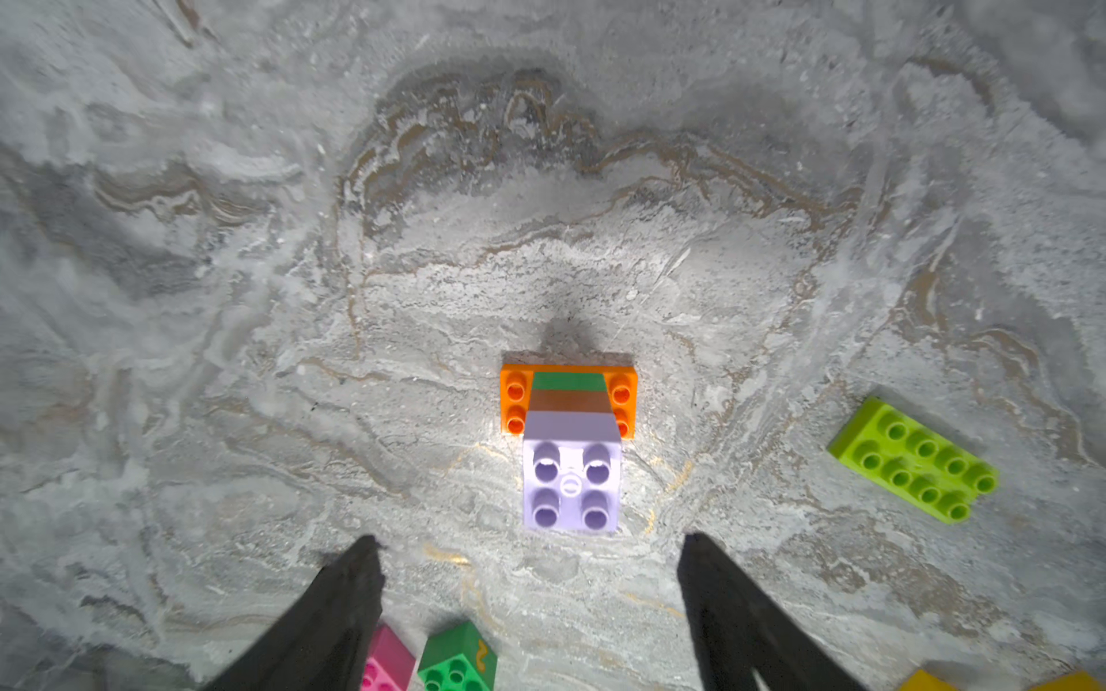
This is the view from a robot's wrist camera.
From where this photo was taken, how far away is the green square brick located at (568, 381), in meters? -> 0.168
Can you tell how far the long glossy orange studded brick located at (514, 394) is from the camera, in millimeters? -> 178
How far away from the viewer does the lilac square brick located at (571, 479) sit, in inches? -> 4.8
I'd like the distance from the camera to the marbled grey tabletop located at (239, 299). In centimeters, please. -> 18.8
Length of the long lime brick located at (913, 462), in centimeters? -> 6.7
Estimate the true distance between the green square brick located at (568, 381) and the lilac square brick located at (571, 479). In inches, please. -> 2.0
